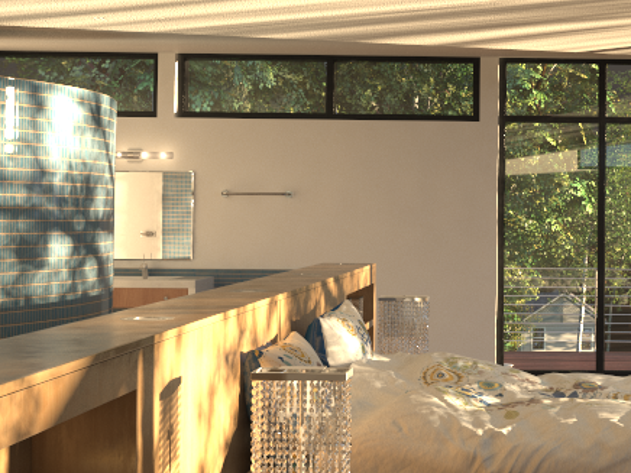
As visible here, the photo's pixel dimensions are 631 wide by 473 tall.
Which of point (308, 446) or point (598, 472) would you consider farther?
point (598, 472)

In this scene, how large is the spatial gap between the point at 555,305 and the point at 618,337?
55 centimetres

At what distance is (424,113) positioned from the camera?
32.5 ft

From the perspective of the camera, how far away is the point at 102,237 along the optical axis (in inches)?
210

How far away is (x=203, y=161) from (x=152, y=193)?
447 millimetres

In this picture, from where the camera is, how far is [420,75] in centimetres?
991

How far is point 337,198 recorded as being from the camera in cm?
994

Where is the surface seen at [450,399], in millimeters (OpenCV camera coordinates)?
(446, 545, 4274)

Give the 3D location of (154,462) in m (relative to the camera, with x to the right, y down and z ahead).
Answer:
(-0.37, 0.53, 3.20)

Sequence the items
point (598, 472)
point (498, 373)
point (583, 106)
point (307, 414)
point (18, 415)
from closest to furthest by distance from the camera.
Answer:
point (18, 415), point (307, 414), point (598, 472), point (498, 373), point (583, 106)

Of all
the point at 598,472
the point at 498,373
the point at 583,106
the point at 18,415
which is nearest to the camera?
the point at 18,415

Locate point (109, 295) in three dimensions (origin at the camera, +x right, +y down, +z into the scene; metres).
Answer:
(-0.82, 0.24, 5.50)

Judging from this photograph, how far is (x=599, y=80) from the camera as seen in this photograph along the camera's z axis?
9.70 m

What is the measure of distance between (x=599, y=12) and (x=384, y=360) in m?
2.00

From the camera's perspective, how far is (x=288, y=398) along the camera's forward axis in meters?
3.35

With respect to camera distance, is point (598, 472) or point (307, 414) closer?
point (307, 414)

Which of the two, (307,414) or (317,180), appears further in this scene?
(317,180)

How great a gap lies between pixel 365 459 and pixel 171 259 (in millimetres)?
6277

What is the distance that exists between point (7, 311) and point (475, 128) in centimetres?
558

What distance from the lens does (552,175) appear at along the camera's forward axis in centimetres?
978

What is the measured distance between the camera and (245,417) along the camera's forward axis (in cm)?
417

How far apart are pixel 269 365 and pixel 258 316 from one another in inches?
11.1

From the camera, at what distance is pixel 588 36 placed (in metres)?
6.77
